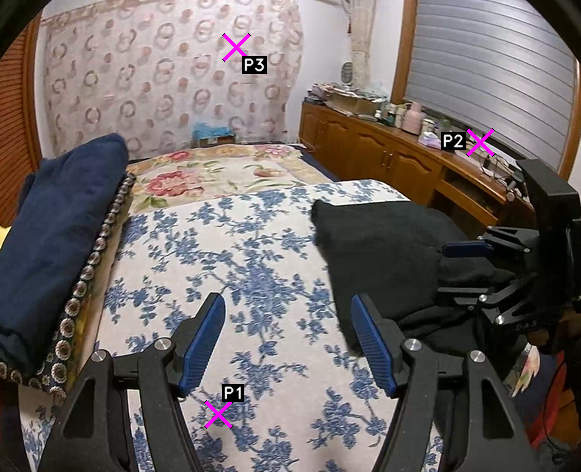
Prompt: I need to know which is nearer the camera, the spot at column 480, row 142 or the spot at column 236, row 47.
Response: The spot at column 480, row 142.

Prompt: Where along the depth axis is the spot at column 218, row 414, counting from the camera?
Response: 13.2 centimetres.

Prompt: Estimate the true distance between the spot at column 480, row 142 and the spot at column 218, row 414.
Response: 177.8 centimetres.

